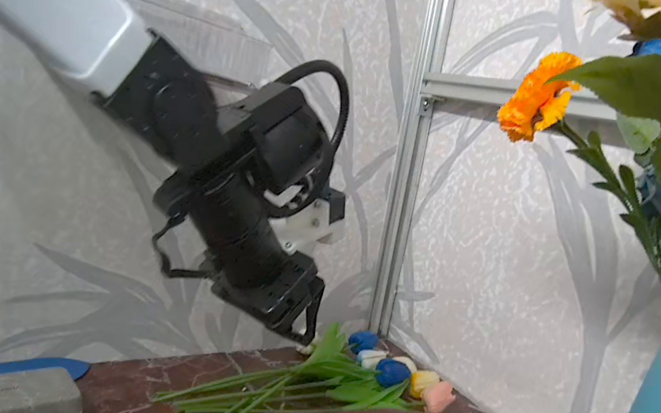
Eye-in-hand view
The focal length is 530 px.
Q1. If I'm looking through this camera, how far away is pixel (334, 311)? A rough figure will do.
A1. 0.91 meters

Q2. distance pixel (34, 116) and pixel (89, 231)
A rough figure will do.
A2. 0.13 meters

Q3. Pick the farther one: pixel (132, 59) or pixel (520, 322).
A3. pixel (520, 322)

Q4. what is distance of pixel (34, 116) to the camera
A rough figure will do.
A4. 0.66 meters

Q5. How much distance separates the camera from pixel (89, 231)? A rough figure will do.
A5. 0.71 meters

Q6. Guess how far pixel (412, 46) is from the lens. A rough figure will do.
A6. 0.88 meters

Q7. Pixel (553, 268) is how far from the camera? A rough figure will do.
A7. 0.67 meters

